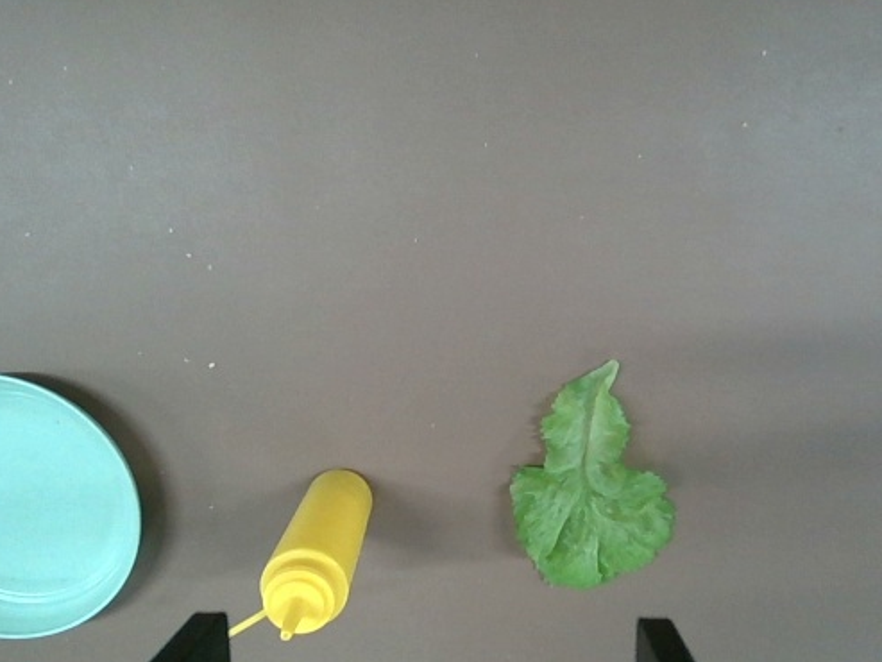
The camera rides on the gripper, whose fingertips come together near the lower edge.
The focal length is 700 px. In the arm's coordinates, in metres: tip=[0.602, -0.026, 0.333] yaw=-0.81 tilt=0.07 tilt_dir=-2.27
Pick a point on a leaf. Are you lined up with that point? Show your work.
Leaf: pixel (594, 519)
Going straight down, the gripper lands at: (461, 379)
Gap right in the picture ≈ 0.095 m
Gap up in the picture ≈ -0.104 m
Picture right, in the arm's axes = (cos(yaw), sin(yaw)) = (cos(-0.81), sin(-0.81)) = (0.689, -0.724)
Picture up, in the arm's axes = (-sin(yaw), cos(yaw)) = (0.724, 0.689)
Move = gap right * picture right + gap up * picture up = 0.095 * (0.689, -0.724) + (-0.104) * (0.724, 0.689) = (-0.010, -0.140) m
New position = tip + move = (0.602, -0.026) + (-0.010, -0.140) = (0.592, -0.166) m
Length of the move = sqrt((-0.010)^2 + (-0.140)^2) = 0.140 m
Lined up (within 0.02 m)? 0.140 >= 0.02, so no
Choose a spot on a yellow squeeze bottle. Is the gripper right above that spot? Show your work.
Yellow squeeze bottle: pixel (305, 584)
Going straight down, the gripper lands at: (461, 379)
Gap right in the picture ≈ -0.080 m
Gap up in the picture ≈ -0.080 m
Picture right, in the arm's axes = (cos(yaw), sin(yaw)) = (cos(-0.81), sin(-0.81)) = (0.689, -0.724)
Picture up, in the arm's axes = (-sin(yaw), cos(yaw)) = (0.724, 0.689)
Move = gap right * picture right + gap up * picture up = -0.080 * (0.689, -0.724) + (-0.080) * (0.724, 0.689) = (-0.113, 0.003) m
New position = tip + move = (0.602, -0.026) + (-0.113, 0.003) = (0.489, -0.023) m
Length of the move = sqrt((-0.113)^2 + 0.003^2) = 0.113 m
Lined up (within 0.02 m)? 0.113 >= 0.02, so no
